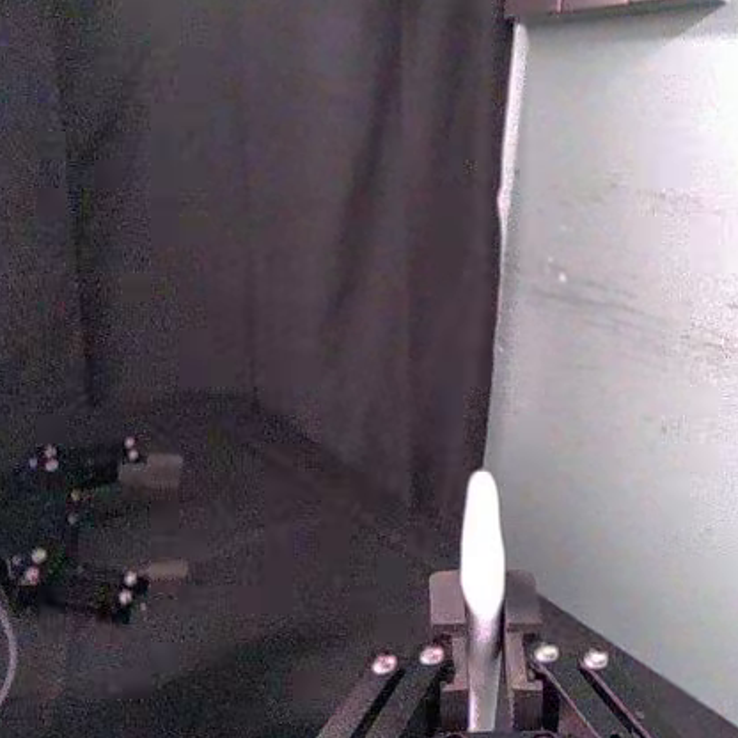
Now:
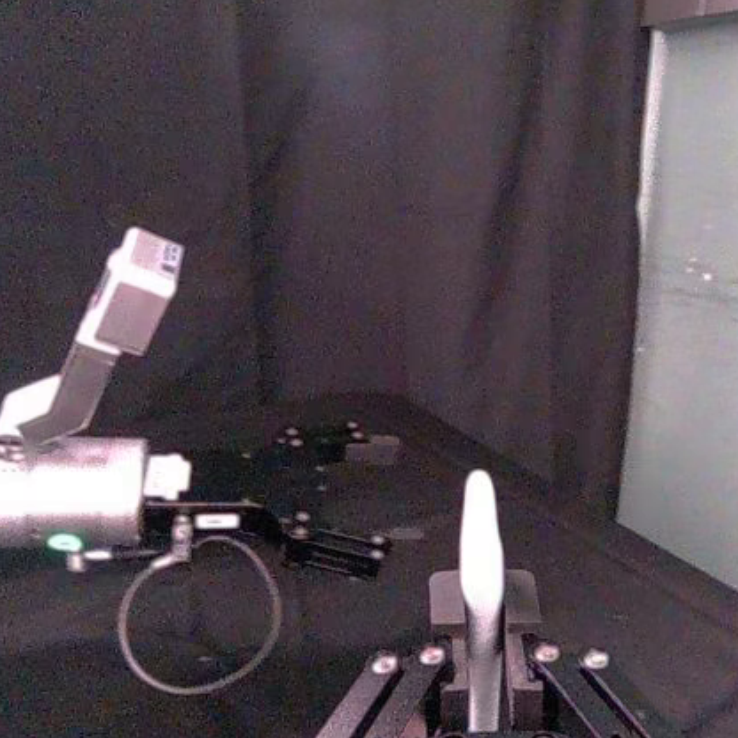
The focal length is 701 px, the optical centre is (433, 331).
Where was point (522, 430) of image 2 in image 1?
[378, 430]
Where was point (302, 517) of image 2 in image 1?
[38, 555]
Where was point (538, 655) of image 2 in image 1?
on the gripper
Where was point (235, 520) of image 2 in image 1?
out of view
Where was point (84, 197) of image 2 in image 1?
out of view
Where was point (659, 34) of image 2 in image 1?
[520, 28]
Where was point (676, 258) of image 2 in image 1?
[534, 257]
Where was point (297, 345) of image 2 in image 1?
[128, 341]
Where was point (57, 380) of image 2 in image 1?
out of view
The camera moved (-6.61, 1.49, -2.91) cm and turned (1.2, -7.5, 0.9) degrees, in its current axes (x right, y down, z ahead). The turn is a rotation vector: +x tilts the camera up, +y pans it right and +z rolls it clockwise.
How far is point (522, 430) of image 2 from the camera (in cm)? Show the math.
Match in image 1: (378, 430)
Lens distortion: small
With the camera's turn undone = (378, 430) rotated by (-1.2, 7.5, -0.9) degrees = (472, 445)
Shift in x = 472 - 522 = -50 px
Pixels from centre = 472 - 433 = 39 px
Depth = (focal length × move right - pixels from centre × move ahead) / shift = (701 × (-6.61) - 39 × (-2.91)) / (-50) = (-4633.61 - (-113.49)) / (-50) = -4520.12 / (-50) = 90.4 cm
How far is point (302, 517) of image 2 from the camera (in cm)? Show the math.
Match in image 1: (38, 555)
Lens distortion: small
With the camera's turn undone = (38, 555) rotated by (-1.2, 7.5, -0.9) degrees = (152, 562)
Shift in x = 152 - 302 = -150 px
Pixels from centre = 152 - 433 = -281 px
Depth = (focal length × move right - pixels from centre × move ahead) / shift = (701 × (-6.61) - (-281) × (-2.91)) / (-150) = (-4633.61 - 817.71) / (-150) = -5451.32 / (-150) = 36.3 cm
